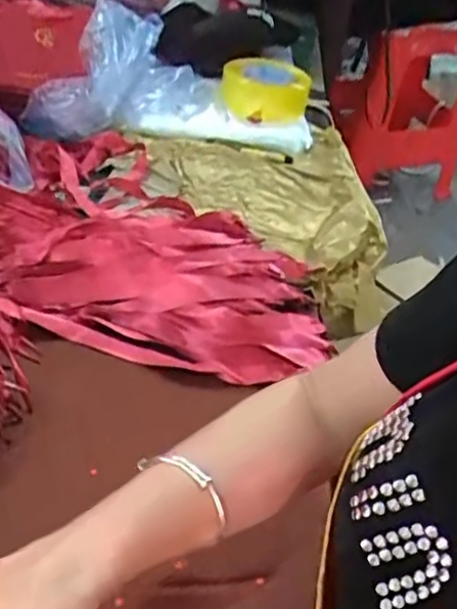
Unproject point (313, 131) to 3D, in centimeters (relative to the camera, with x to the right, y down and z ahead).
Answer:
(12.7, -25.8, 101.9)

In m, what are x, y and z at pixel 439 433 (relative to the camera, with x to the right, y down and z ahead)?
(0.082, 0.051, 0.251)

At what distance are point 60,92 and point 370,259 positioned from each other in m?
0.445

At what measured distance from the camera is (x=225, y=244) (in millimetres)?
708

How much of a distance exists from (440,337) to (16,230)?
456mm

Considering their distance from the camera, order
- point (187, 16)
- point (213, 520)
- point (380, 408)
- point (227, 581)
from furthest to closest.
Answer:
point (187, 16) > point (227, 581) > point (380, 408) > point (213, 520)

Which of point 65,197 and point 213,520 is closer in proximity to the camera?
point 213,520

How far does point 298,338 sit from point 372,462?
1.237 ft

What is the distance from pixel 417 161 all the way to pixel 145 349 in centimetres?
164.8

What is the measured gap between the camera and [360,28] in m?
1.482

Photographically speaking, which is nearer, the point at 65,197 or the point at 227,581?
the point at 227,581

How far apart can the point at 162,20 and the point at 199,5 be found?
130 mm

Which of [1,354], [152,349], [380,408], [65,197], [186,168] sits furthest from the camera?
[186,168]

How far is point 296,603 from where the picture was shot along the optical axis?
41.1 centimetres

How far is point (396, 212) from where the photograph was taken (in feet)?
7.450

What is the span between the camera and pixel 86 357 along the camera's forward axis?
589 millimetres

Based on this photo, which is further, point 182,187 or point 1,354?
point 182,187

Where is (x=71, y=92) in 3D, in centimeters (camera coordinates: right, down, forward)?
(-20.1, -26.7, 85.8)

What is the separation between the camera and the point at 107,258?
660 millimetres

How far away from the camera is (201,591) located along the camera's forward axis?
424mm

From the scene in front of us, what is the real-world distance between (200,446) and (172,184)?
532 millimetres

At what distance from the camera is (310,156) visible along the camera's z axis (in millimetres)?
938

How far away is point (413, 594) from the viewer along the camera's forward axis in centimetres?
23.8
